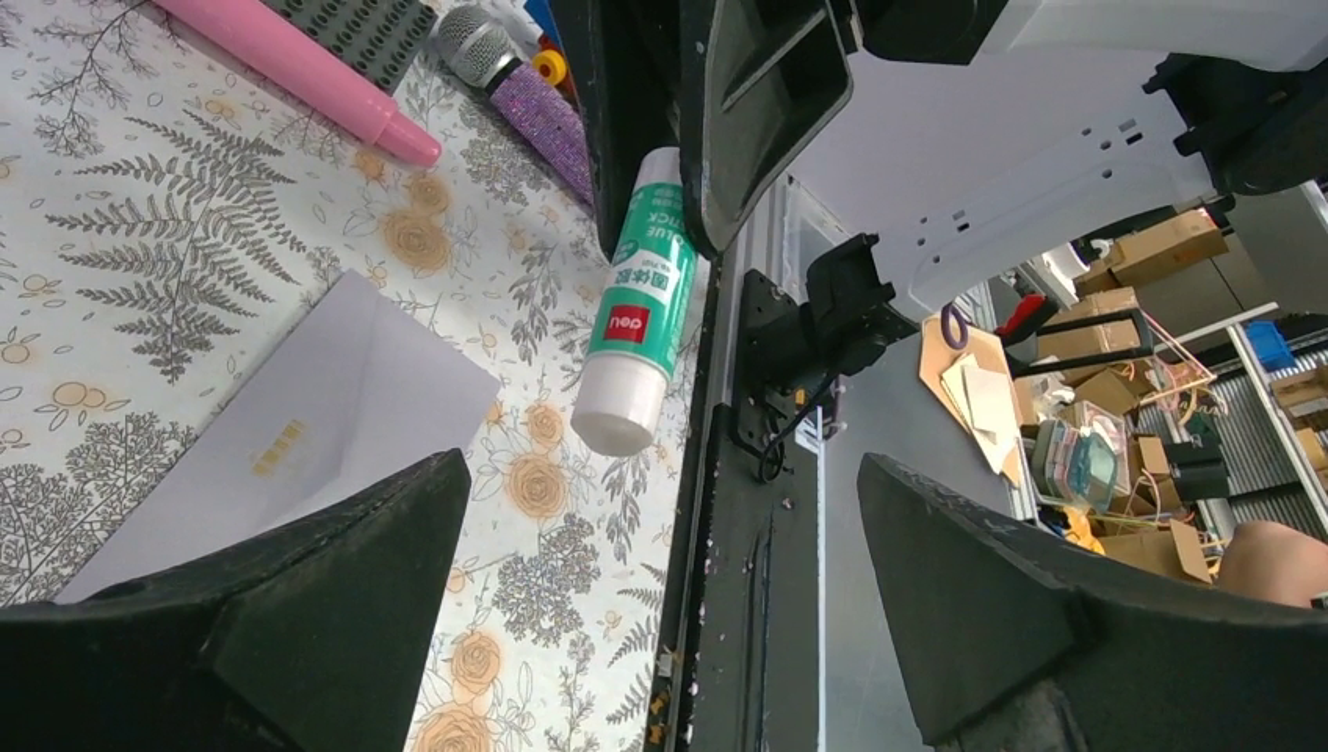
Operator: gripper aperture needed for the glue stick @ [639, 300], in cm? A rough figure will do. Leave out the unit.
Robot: 2
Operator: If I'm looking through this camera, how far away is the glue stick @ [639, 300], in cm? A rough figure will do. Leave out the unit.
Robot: 14
